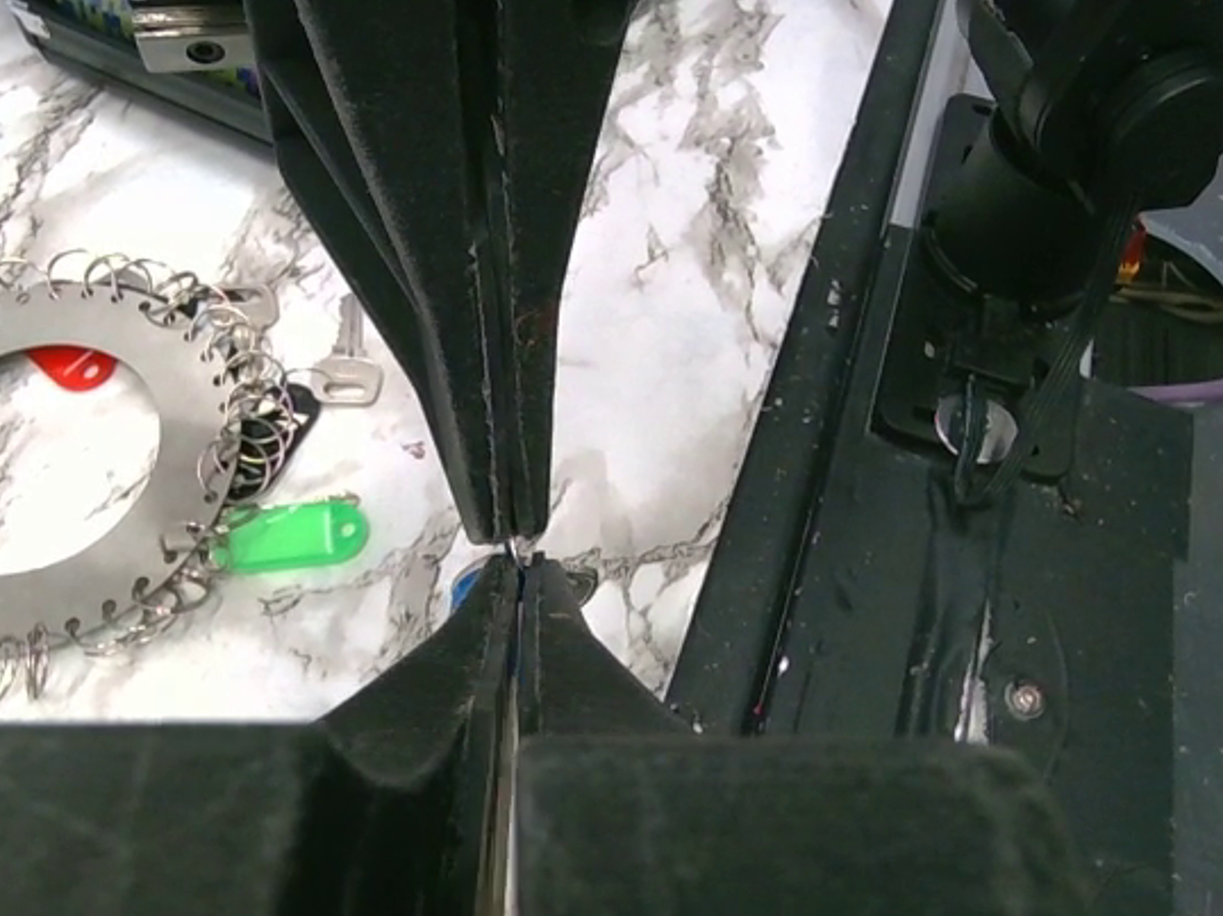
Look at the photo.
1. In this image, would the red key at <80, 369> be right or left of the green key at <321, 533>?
left
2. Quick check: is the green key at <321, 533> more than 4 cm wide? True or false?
false
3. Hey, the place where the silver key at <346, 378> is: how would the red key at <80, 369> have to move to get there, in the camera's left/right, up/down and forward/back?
9.5 cm to the right; 0.3 cm down; 0.5 cm forward
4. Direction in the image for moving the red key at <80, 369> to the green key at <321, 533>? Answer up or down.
down
